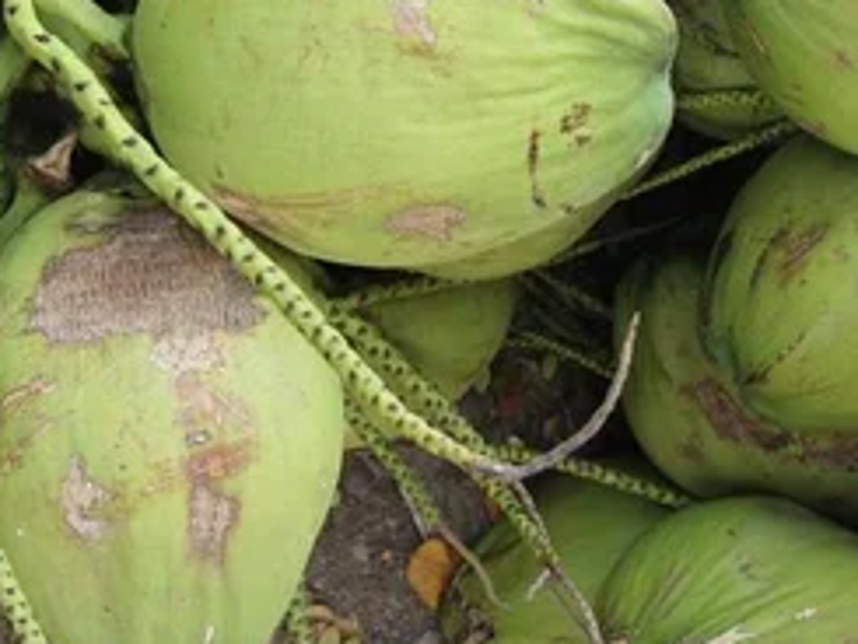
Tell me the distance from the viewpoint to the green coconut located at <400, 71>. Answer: 120.4 cm
